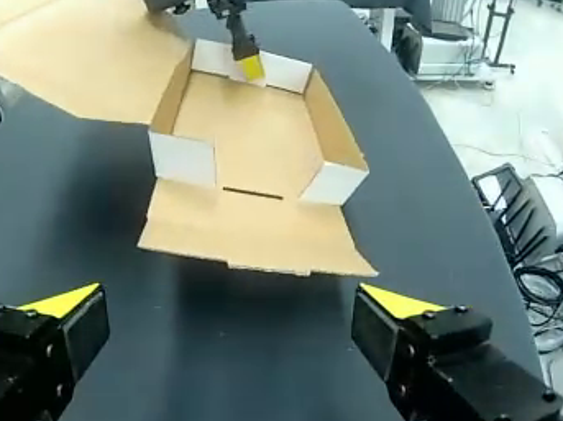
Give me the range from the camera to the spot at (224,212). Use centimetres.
21.9 cm
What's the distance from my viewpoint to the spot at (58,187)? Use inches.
14.3 in
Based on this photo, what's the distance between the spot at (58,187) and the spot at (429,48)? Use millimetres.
1728 mm
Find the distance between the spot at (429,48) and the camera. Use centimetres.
150.2 cm
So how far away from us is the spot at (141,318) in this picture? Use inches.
10.5 in
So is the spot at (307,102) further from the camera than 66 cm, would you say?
No
